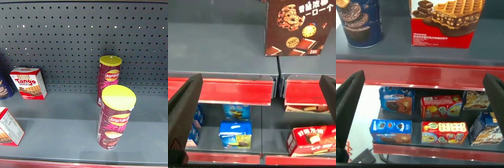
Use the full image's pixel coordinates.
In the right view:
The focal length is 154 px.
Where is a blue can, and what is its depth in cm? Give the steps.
Location: (360, 23)
Edge pixels: (342, 24), (380, 19)
Apparent size = sqrt((380 - 342)**2 + (24 - 19)**2) = 38 px
Physical size ~ 6.0 cm
Distance = focal length * physical size / apparent size = 154 * 6.0 / 38 = 24.3 cm
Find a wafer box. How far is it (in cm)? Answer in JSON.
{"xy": [447, 23], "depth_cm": 22.8}
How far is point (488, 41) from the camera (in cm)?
26.8
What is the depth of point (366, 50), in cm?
25.8
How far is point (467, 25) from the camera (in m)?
0.227
